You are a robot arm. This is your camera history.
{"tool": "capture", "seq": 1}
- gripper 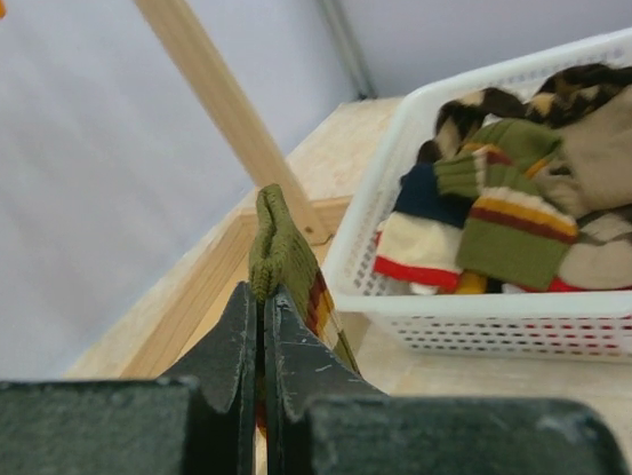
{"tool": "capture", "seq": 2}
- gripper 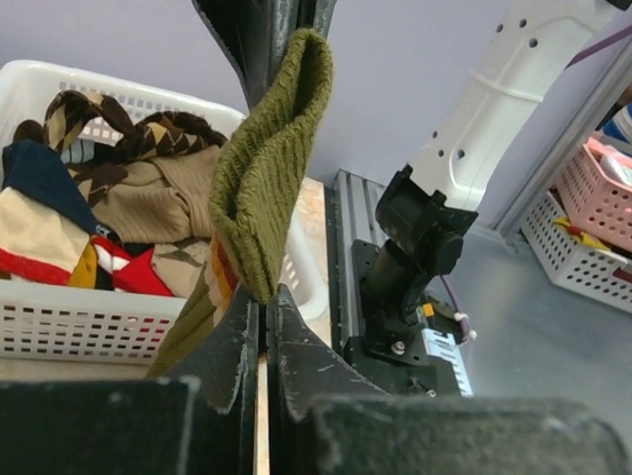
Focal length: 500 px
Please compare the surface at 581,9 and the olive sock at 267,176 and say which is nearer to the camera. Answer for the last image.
The olive sock at 267,176.
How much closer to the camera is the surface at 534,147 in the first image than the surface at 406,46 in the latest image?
12.4 inches.
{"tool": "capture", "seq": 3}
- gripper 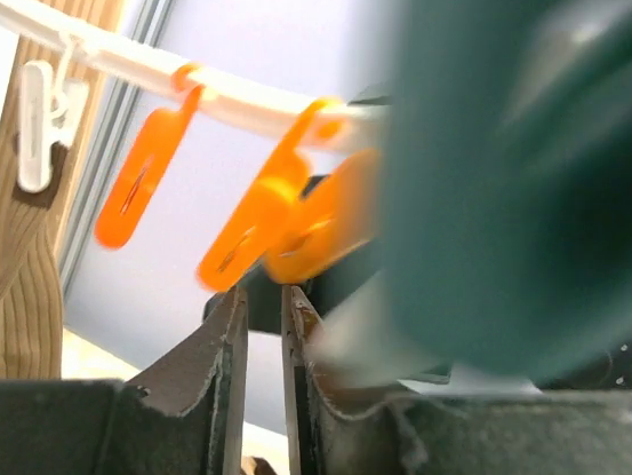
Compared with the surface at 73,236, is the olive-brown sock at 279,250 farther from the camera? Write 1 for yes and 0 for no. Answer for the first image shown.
0
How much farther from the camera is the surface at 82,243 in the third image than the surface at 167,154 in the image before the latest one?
10.2 inches.
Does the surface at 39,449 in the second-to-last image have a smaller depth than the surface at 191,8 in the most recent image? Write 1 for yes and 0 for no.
1
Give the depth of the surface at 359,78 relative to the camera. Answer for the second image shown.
29.6 inches.
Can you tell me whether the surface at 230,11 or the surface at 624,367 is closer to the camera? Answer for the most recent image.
The surface at 624,367.
